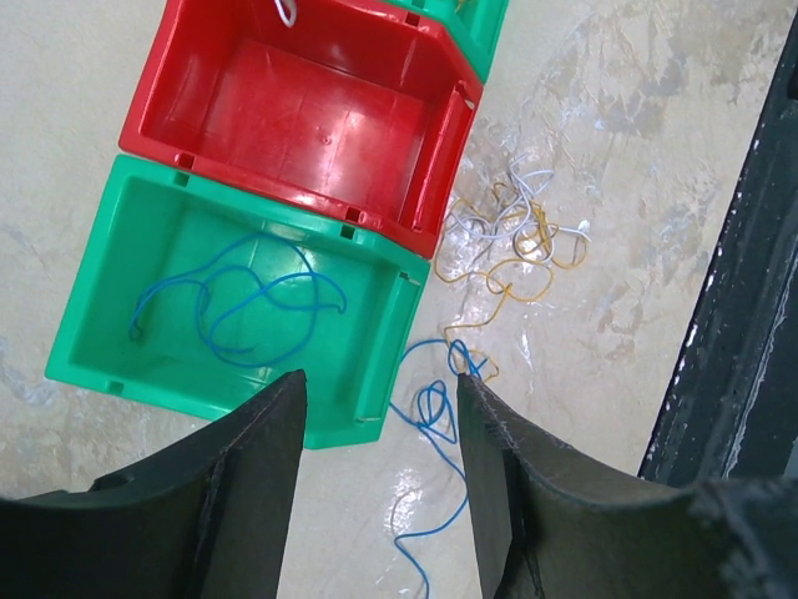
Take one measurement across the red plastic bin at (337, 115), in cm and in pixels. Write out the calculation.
Real span ≈ 18.0 cm
Opposite edges: (155, 41), (461, 150)
Span in pixels = √((461 - 155)² + (150 - 41)²) = 325 px
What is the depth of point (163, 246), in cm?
31.1
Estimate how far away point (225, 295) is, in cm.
32.6
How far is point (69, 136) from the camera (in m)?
0.315
